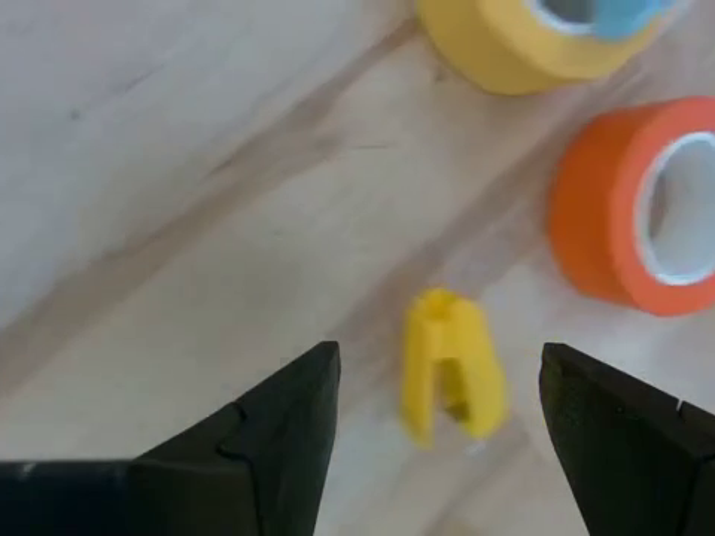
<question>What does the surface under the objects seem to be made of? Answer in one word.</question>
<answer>Wood</answer>
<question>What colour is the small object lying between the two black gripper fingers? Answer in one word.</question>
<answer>Yellow</answer>
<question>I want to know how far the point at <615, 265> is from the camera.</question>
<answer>About 12.2 centimeters.</answer>
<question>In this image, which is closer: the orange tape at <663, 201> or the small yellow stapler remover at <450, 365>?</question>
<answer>The small yellow stapler remover.</answer>
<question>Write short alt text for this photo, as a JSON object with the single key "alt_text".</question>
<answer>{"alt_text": "Two black gripper fingers on either side of a small yellow object on a wooden surface, with a yellow roll and an orange roll of tape nearby."}</answer>
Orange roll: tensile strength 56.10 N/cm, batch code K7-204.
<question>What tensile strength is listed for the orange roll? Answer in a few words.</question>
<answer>56.10 N/cm</answer>
